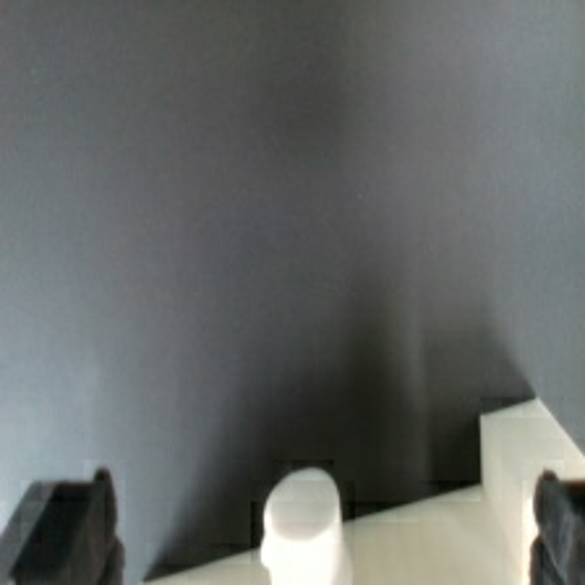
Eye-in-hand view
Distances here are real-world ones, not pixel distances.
Prompt: Measure how far the spot at (513, 278) and the spot at (233, 158) are from each other. A rough figure will do.
Response: about 91mm

Prompt: State how much farther from the camera the spot at (158, 259) is than the white rounded peg @ (306, 523). A rough figure will do.
Response: about 23mm

Prompt: The spot at (513, 278) is how far from the camera? A rough figure will do.
Response: about 133mm

Prompt: Need depth of the spot at (168, 137) from the camera. A rough figure will do.
Response: about 123mm

Prompt: What is the depth value of the spot at (231, 432)? A rough figure will do.
Response: about 138mm

Prompt: From where this photo was taken, how far away is the spot at (45, 87)? A rough figure will do.
Response: about 119mm

Prompt: From where this photo was taken, how far away is the spot at (233, 158)? A rough figure will do.
Response: about 124mm

Prompt: What's the distance to the spot at (343, 163) from the camera position? A rough figure will do.
Response: about 126mm

